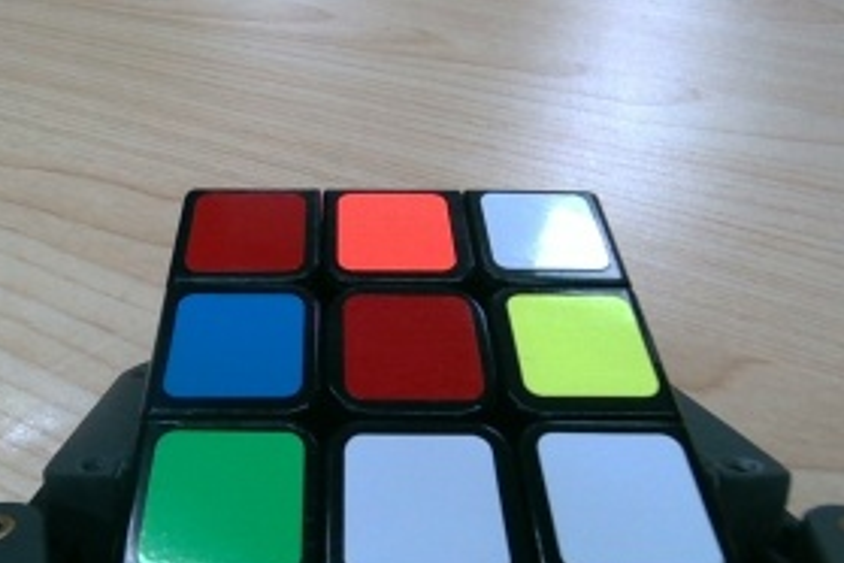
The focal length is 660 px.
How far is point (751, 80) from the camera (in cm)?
19.8
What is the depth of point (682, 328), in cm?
14.6
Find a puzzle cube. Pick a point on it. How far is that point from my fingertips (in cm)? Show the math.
Where the fingertips would meet: at (379, 398), depth ≈ 11.2 cm
Puzzle cube: at (400, 398), depth ≈ 7.1 cm
Forward = object depth − fingertip depth = 7.1 − 11.2 = -4.1 cm
Right of the fingertips ≈ -0.1 cm
Down from the fingertips ≈ -0.2 cm
Total distance = √(forward² + right² + down²) = √((-4.1)² + (-0.1)² + (-0.2)²) = 4.1 cm
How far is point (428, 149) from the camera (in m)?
0.179
